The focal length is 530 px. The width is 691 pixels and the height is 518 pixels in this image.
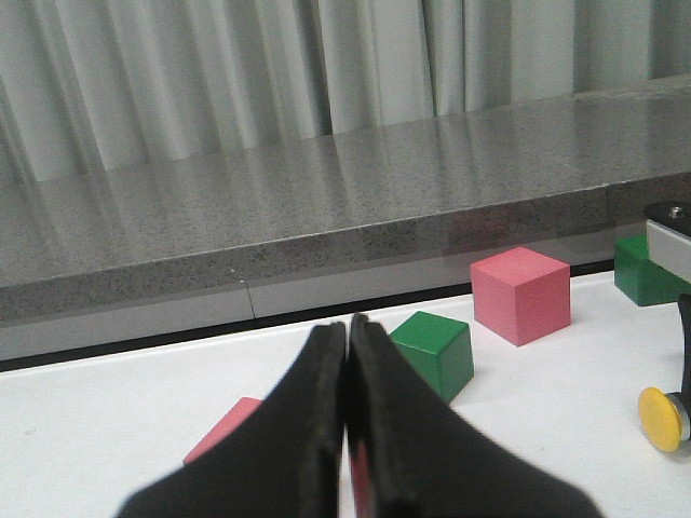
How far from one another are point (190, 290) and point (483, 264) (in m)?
0.296

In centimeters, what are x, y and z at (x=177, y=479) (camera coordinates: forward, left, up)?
(6.2, 2.0, -2.8)

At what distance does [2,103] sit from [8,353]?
737mm

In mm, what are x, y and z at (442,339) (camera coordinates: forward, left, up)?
(402, -73, -79)

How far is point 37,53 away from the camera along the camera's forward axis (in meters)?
1.066

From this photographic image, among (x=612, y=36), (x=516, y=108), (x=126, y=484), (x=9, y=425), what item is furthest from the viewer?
(x=612, y=36)

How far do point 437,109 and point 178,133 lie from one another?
543mm

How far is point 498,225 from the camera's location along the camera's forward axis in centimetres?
53.4

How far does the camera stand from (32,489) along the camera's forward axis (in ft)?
1.297

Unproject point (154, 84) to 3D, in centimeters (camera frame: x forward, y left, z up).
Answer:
(106.5, 38.3, 30.1)

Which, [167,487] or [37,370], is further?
[37,370]

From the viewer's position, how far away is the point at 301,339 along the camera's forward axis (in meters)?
0.533

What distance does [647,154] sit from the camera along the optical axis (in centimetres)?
59.1

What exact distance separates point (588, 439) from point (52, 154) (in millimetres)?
1130

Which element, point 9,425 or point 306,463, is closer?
point 306,463

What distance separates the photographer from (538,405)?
1.289ft

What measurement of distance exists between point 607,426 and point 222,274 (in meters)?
0.364

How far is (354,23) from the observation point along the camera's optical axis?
3.522 feet

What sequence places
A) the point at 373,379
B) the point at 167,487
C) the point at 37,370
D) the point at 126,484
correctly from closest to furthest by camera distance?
the point at 167,487, the point at 373,379, the point at 126,484, the point at 37,370

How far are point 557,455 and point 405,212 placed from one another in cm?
27.1

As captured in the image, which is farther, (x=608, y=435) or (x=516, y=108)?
(x=516, y=108)

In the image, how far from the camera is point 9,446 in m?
0.448

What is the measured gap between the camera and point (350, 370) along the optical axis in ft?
0.364
